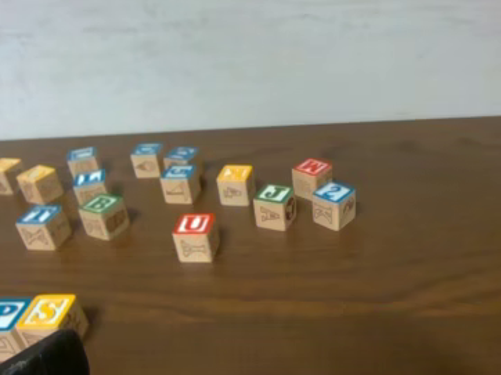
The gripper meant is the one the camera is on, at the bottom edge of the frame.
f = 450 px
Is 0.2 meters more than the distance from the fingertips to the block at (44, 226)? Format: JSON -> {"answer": false}
